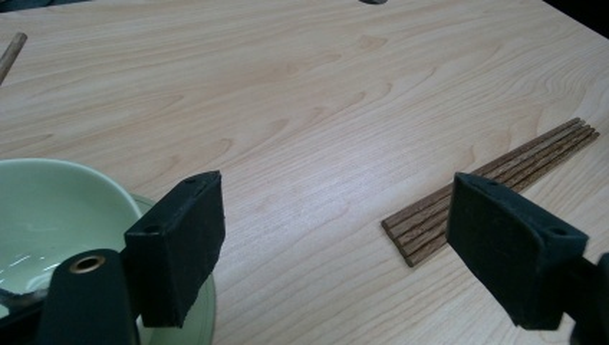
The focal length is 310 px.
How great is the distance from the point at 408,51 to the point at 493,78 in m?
0.10

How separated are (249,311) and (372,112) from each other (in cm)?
19.3

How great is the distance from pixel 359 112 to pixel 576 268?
0.23 metres

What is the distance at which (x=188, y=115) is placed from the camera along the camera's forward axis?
255 millimetres

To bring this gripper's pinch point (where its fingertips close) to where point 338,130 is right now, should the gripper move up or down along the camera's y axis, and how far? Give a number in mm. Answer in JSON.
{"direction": "up", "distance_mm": 44}

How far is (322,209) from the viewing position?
221 millimetres

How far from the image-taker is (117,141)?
23.3 centimetres

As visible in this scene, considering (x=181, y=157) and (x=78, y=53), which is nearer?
(x=181, y=157)

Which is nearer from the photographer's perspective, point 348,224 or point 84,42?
point 348,224

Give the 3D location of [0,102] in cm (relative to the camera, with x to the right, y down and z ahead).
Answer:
(-23.6, -5.4, 24.1)

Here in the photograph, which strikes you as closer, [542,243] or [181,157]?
[542,243]

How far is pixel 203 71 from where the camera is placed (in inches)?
11.31

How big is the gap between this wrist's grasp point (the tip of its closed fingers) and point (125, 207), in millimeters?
92

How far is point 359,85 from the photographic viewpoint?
301 mm

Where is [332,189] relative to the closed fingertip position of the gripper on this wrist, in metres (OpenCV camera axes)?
(0.011, 0.004, 0.118)

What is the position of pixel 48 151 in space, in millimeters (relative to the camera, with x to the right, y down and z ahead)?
(-184, -15, 222)

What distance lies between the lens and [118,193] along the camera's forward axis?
135 millimetres

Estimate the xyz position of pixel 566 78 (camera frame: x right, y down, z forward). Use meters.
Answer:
(0.296, -0.107, 0.350)

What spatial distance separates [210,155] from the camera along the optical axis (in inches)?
9.28

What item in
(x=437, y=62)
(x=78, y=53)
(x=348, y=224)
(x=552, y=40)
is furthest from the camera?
(x=552, y=40)

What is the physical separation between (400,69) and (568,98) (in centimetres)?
18.3

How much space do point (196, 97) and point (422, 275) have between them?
0.740ft

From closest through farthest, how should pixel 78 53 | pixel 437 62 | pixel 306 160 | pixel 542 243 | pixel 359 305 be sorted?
1. pixel 542 243
2. pixel 359 305
3. pixel 306 160
4. pixel 78 53
5. pixel 437 62

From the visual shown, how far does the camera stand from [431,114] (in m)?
0.29

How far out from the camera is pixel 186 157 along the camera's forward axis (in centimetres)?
23.3

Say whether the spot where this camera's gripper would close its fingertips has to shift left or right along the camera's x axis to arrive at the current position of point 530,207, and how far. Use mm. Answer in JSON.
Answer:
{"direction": "right", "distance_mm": 44}

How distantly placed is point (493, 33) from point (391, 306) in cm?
37.1
